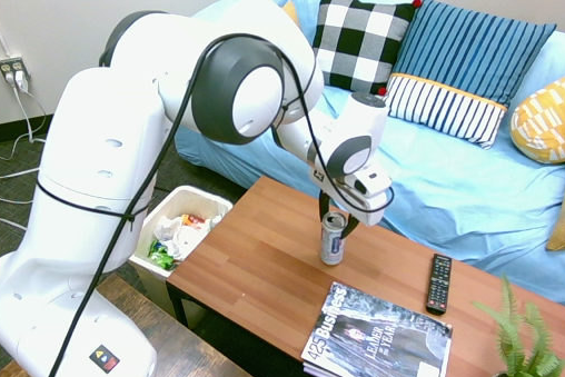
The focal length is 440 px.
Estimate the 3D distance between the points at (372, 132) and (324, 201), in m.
0.25
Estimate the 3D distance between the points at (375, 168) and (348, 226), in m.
0.15
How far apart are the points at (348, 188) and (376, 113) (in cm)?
18.8
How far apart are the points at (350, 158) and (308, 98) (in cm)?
22.7
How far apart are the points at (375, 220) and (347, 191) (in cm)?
8.3
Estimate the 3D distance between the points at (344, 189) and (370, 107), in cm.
20.9
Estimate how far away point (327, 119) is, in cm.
80.2
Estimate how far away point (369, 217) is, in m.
0.90
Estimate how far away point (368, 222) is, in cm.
90.7
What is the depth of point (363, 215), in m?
0.91
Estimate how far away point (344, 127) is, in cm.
77.8
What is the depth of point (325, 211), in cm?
104.7
